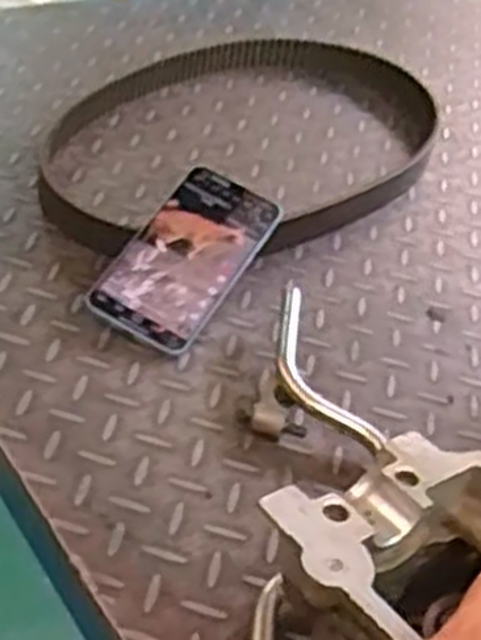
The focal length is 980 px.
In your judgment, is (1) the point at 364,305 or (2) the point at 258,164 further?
(2) the point at 258,164

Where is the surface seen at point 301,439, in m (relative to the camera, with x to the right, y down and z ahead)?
(0.036, 0.072, 0.590)

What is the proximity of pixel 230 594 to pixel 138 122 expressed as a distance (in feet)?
1.584

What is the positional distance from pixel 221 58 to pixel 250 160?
0.161 m

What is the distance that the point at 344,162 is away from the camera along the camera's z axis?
857 millimetres

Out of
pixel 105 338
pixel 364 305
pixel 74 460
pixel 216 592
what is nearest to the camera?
pixel 216 592

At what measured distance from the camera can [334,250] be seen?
754mm

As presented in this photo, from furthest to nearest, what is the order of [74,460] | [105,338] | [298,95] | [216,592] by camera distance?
1. [298,95]
2. [105,338]
3. [74,460]
4. [216,592]

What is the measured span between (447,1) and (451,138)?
29.7cm

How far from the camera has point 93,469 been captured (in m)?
0.546

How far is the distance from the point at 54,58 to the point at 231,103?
171 mm

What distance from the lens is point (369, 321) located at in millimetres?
696

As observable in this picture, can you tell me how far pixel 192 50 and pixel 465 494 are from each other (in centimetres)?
62.2

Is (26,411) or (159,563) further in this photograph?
(26,411)

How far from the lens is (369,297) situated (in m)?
0.718

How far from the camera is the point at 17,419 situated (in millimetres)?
567

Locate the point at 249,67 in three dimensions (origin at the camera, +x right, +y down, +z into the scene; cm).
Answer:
(0.7, -23.8, 95.2)

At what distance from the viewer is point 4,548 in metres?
1.278

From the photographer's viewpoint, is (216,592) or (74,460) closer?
(216,592)

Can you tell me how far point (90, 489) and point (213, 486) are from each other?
0.070 meters

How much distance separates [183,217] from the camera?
68.5cm

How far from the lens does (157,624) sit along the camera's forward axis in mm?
475

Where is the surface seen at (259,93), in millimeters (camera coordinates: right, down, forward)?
(16, -208, 926)
